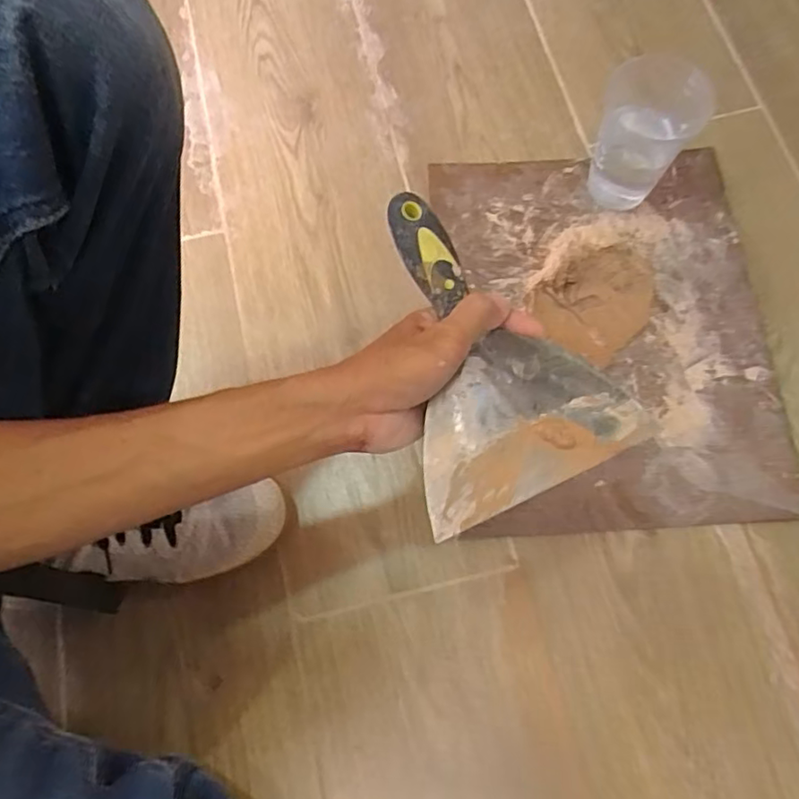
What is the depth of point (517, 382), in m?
0.356
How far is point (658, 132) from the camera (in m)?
0.551
